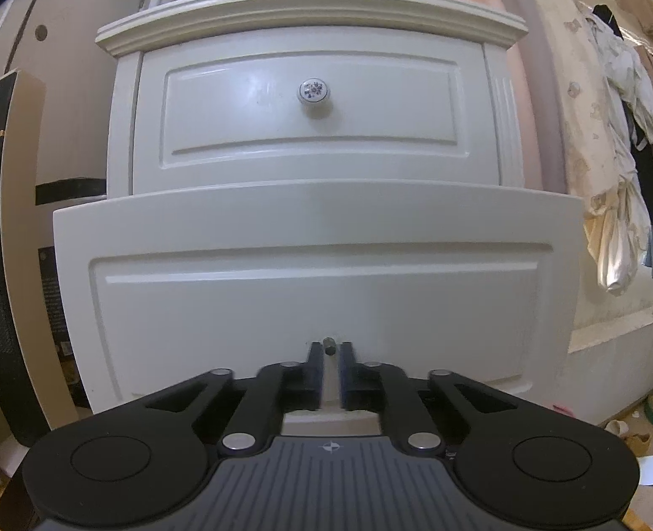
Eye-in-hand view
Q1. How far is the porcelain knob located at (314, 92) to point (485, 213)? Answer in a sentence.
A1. I get 0.198 m.

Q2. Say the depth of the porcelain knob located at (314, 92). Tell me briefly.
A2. Roughly 0.259 m.

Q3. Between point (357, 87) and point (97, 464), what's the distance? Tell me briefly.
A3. Just about 0.332 m.

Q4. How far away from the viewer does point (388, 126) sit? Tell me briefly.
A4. Depth: 0.287 m.

